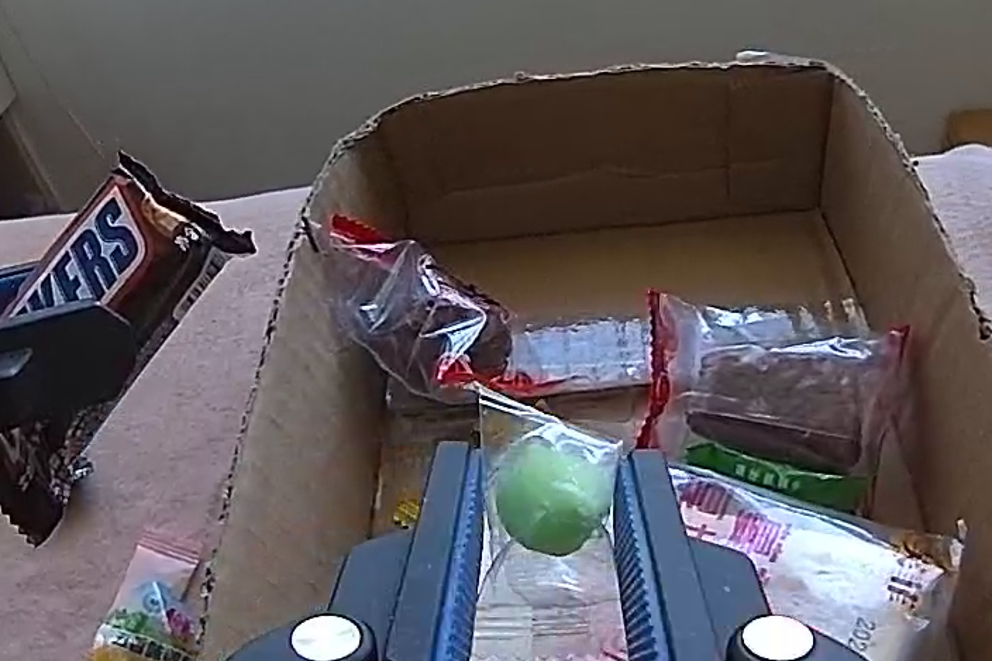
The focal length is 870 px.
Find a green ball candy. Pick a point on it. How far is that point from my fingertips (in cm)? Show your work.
Where the fingertips would meet: pixel (545, 490), depth ~ 12.9 cm
Green ball candy: pixel (551, 498), depth ~ 11.1 cm
Forward = object depth - fingertip depth = 11.1 - 12.9 = -1.8 cm
Right of the fingertips ~ 0.1 cm
Down from the fingertips ~ -0.4 cm
Total distance = sqrt(forward**2 + right**2 + down**2) = sqrt((-1.8)**2 + 0.1**2 + (-0.4)**2) = 1.8 cm
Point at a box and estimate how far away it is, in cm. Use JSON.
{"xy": [724, 181], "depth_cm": 30.7}
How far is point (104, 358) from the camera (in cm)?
14.0
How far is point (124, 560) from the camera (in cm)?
24.5
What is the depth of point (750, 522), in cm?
17.7
